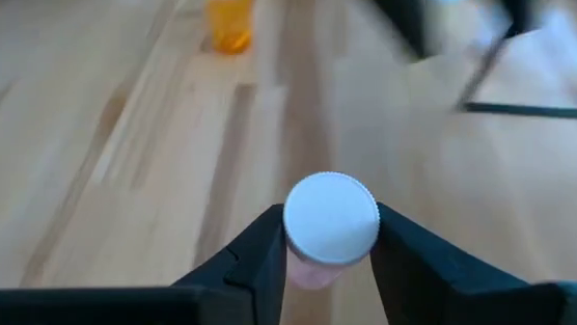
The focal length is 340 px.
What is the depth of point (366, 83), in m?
0.307
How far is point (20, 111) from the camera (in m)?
0.270
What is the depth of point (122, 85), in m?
0.292
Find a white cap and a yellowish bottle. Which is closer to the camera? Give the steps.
White cap: pixel (330, 209), depth ≈ 9.0 cm
Yellowish bottle: pixel (231, 38), depth ≈ 31.5 cm
Comparison: 9.0 < 31.5
Answer: white cap
